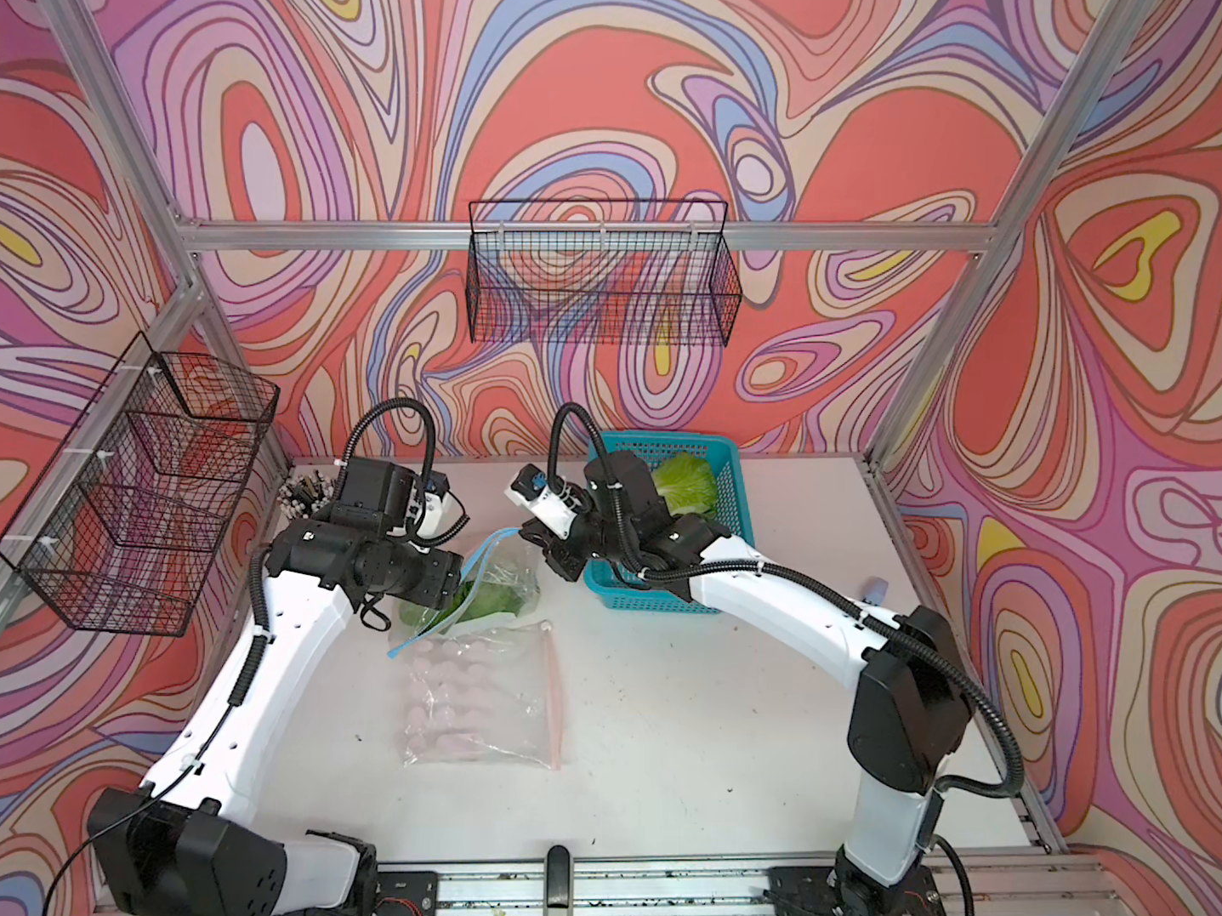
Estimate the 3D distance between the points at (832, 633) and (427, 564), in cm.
41.0
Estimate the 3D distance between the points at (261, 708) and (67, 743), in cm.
47.4
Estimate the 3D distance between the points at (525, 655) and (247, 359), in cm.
68.8
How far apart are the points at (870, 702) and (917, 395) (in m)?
0.86
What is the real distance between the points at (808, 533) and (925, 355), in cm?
36.2
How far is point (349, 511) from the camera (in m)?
0.58
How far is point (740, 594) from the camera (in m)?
0.57
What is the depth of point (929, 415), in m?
1.11
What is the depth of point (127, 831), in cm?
38.6
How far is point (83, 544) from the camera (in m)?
0.70
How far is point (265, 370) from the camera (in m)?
1.10
